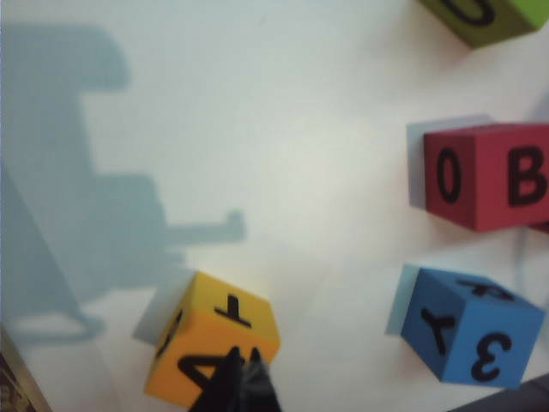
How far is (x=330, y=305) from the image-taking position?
250 mm

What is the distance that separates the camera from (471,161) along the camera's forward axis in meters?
0.194

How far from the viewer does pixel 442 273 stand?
9.85 inches

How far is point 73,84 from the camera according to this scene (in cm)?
20.2

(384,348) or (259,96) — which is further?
(384,348)

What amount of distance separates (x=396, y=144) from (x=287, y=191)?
2.84 inches

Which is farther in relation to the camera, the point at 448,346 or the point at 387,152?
the point at 387,152

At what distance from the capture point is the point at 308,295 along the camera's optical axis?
0.807 ft

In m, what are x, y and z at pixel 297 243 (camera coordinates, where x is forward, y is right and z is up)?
(0.238, 0.009, -0.022)

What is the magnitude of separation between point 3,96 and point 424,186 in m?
0.239

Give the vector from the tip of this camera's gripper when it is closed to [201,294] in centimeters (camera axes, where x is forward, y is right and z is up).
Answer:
(10.6, -3.2, -0.7)

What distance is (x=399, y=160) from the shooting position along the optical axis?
23.8cm

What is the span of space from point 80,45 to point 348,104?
5.73 inches

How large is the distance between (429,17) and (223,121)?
0.132 meters

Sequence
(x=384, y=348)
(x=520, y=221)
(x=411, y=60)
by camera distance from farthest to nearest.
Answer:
(x=384, y=348)
(x=411, y=60)
(x=520, y=221)

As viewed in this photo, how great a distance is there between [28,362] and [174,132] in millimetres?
159

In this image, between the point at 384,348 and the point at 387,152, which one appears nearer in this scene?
the point at 387,152

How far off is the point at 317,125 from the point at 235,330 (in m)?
0.121

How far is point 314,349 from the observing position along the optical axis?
254 mm

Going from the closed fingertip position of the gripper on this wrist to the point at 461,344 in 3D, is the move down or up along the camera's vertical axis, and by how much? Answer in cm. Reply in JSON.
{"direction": "down", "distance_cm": 3.6}

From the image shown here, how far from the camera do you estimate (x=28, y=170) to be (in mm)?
206

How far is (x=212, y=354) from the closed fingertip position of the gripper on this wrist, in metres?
0.102

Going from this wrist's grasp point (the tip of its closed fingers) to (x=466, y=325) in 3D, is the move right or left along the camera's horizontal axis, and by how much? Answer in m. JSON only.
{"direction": "right", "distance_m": 0.107}

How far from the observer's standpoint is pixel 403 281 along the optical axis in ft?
0.836

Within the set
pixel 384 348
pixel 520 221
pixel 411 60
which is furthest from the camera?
pixel 384 348

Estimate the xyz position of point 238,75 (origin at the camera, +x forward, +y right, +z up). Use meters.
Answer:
(0.214, -0.024, 0.072)

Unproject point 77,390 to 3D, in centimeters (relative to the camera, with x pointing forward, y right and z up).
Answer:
(23.4, -12.2, -11.0)
